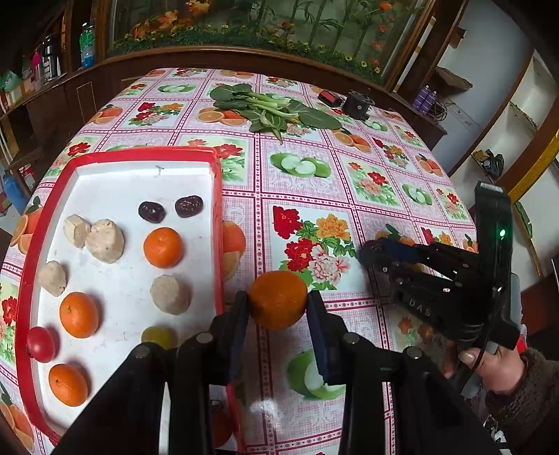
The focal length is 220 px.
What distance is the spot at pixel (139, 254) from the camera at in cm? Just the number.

16.1

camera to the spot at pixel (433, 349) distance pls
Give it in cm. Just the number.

18.5

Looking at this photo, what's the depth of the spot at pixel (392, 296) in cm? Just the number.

14.2

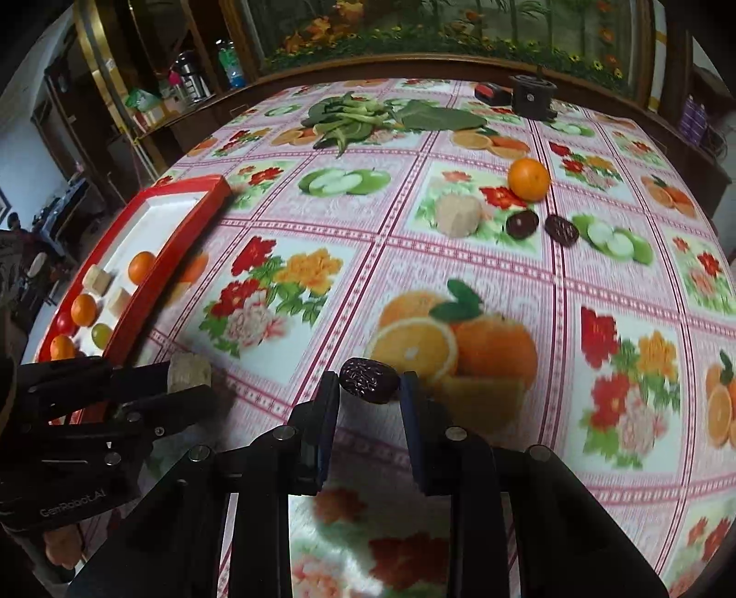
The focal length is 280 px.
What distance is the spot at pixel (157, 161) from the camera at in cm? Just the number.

144.0

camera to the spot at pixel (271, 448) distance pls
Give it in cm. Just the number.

7.0

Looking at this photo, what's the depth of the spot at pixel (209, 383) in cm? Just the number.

12.7

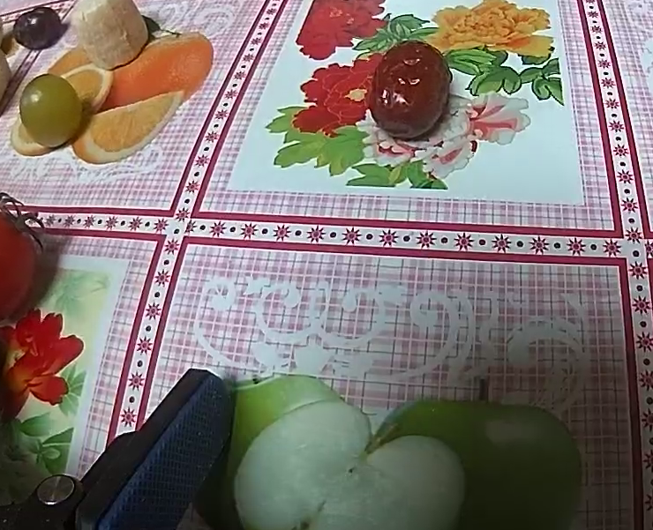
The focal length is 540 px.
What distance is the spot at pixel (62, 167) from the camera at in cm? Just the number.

17.3

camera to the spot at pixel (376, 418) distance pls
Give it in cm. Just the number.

11.3

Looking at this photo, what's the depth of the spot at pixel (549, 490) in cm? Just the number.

9.6

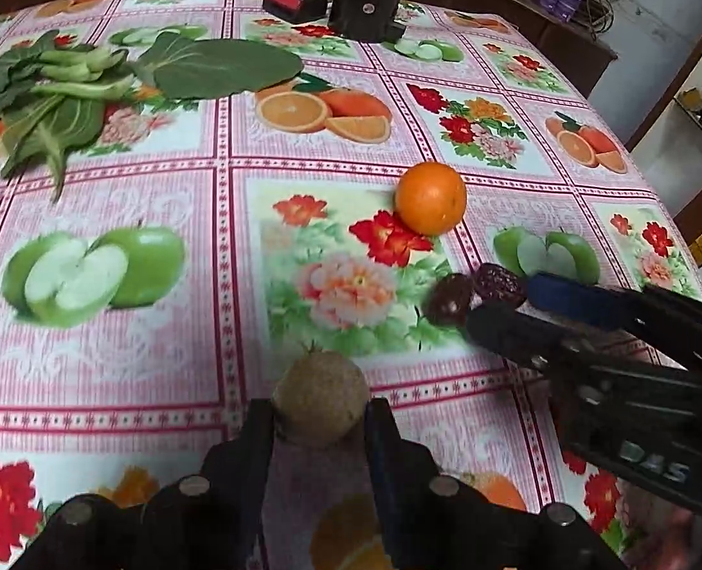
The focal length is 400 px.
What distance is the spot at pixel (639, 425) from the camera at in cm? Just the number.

7.6

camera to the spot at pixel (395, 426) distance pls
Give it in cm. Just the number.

10.2

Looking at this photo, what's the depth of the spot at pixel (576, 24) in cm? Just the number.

99.8

